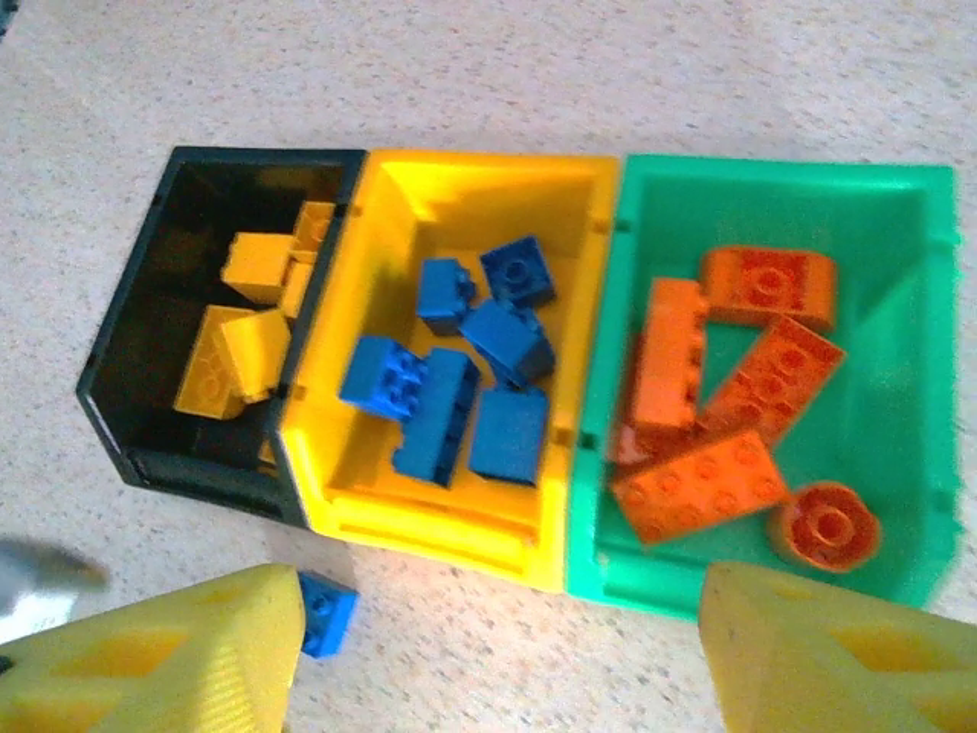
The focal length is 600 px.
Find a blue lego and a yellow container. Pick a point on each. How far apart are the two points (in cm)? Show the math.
Blue lego: at (425, 457), depth ≈ 27.6 cm
Yellow container: at (422, 205), depth ≈ 30.6 cm
Gap across the image ≈ 12.5 cm
Depth gap = 30.6 − 27.6 = 3.0 cm
Total distance = √(gap across the image² + depth gap²) = √(12.5² + 3.0²) = 12.9 cm
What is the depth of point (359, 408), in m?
0.29
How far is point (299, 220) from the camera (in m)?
0.32
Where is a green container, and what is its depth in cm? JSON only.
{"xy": [877, 434], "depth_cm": 23.0}
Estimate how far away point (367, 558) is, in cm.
30.5
